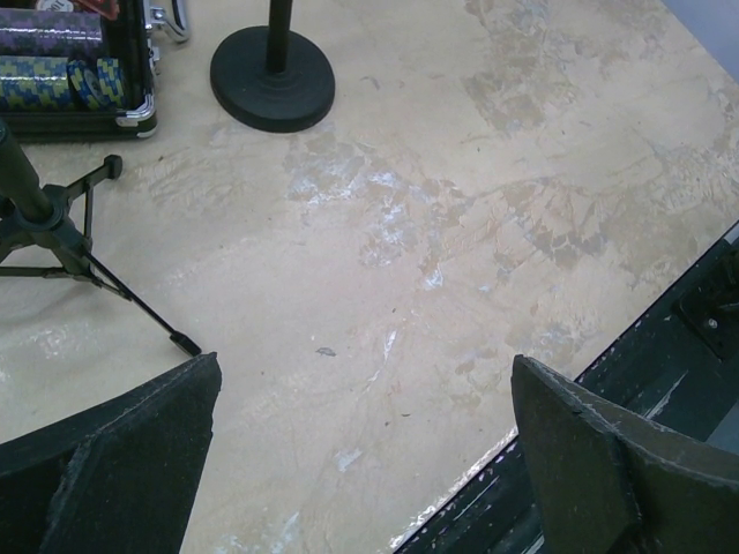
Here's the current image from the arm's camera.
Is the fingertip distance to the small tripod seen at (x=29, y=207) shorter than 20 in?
Yes
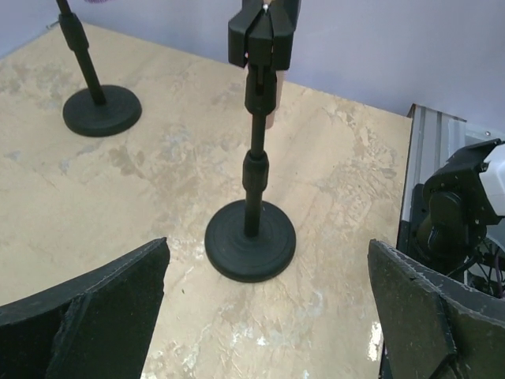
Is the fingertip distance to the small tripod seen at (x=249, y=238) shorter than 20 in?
Yes
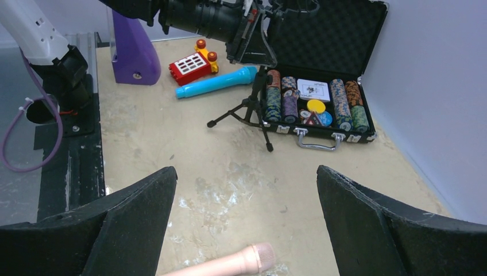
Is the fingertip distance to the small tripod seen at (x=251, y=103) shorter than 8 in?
No
